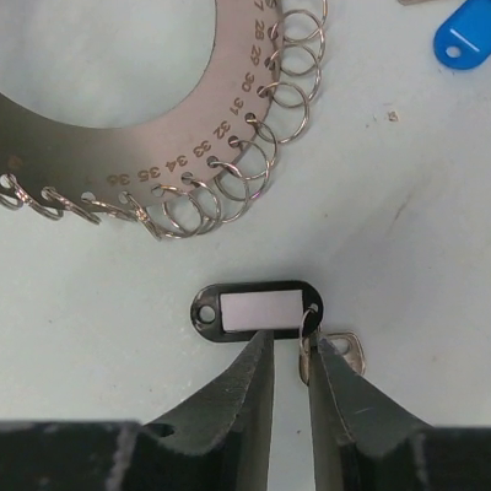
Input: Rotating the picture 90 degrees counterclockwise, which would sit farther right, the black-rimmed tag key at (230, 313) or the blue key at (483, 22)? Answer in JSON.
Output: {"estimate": "the black-rimmed tag key"}
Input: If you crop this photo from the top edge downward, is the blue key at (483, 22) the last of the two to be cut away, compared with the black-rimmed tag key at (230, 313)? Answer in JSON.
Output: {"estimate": "no"}
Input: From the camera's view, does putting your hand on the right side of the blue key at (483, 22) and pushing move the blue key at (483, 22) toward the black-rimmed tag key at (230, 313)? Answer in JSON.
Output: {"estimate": "yes"}
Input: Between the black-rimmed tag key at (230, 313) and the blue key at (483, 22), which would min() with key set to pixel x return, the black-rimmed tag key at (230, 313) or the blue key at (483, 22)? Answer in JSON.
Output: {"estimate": "the black-rimmed tag key"}
